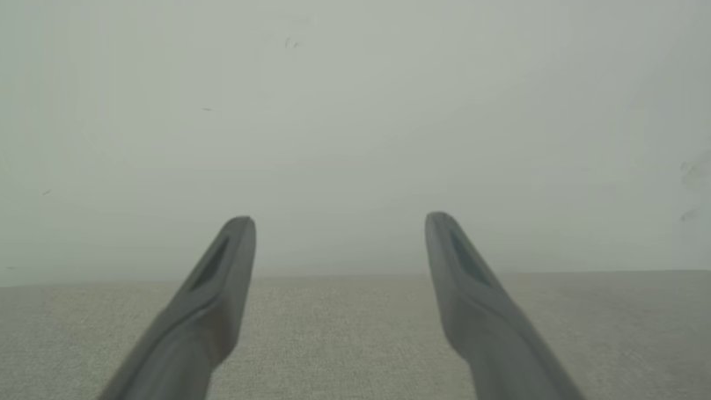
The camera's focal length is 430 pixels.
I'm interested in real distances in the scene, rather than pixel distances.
[INFO] range the point at (678, 378) to the point at (620, 119): 45.7 cm.
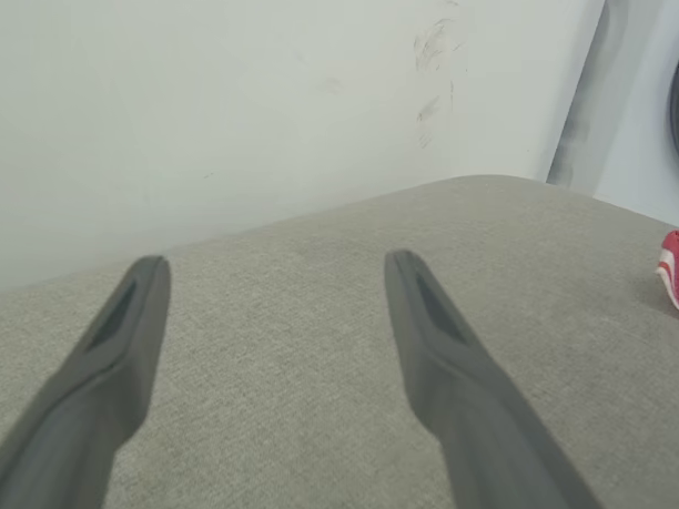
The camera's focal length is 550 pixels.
[INFO] range the plain pale wall at (42, 68) to the point at (608, 39): 100.3 cm.
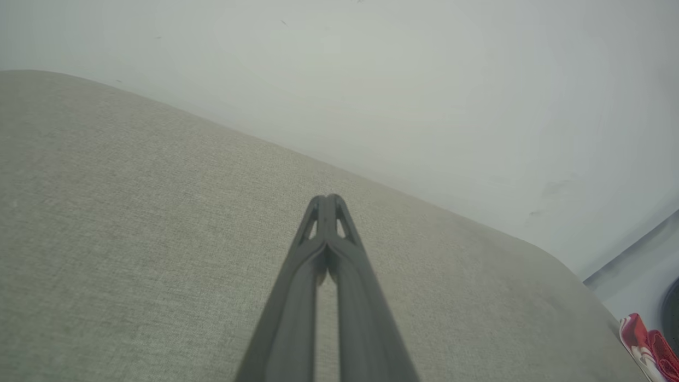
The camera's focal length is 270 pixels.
[INFO] range the point at (317, 33) to the point at (630, 351): 75.0 cm.
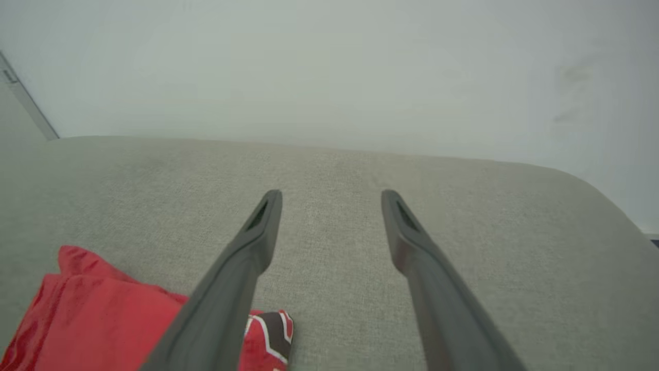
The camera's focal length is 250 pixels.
[INFO] range the garment at (102, 315) to the point at (146, 19): 60.3 cm.
